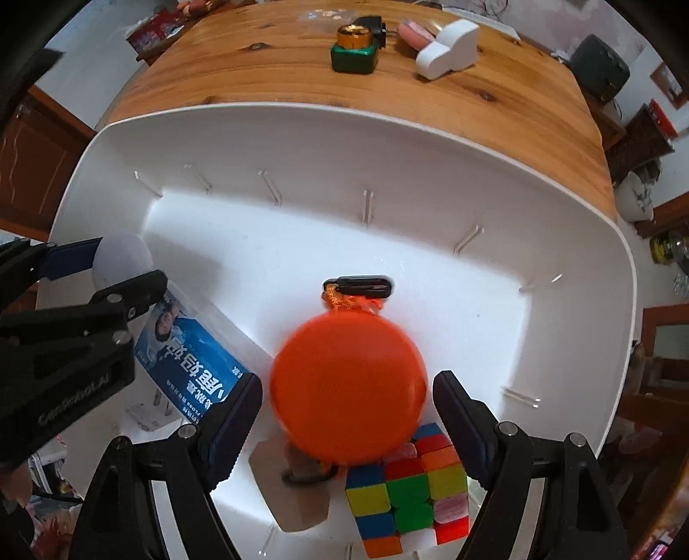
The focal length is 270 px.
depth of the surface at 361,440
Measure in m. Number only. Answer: 0.102
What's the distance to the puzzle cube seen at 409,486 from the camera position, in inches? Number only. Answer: 3.6
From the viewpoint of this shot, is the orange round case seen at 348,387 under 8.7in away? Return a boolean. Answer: True
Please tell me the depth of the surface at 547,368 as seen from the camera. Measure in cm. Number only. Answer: 11.1
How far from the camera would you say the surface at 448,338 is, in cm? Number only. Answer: 14.7
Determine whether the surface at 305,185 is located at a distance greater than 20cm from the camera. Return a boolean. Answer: False
